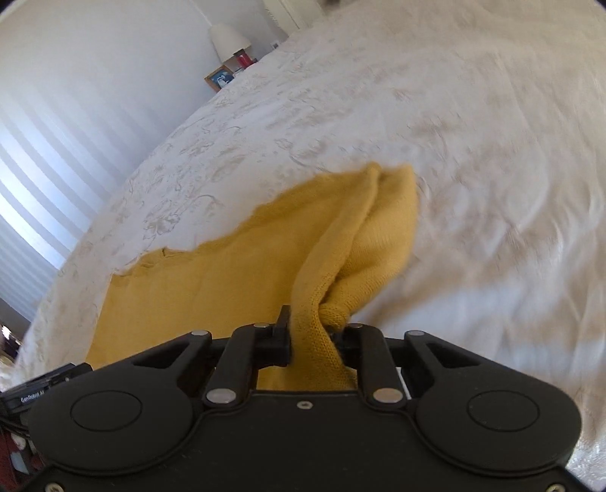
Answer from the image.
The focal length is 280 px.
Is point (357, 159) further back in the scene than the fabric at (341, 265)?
Yes.

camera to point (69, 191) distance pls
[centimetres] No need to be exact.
102 centimetres.

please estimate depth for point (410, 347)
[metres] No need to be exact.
0.08 metres.

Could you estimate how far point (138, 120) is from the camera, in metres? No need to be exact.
1.19 metres.

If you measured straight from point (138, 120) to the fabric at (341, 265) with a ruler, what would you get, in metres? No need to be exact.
1.56 metres.

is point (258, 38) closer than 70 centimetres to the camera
No.

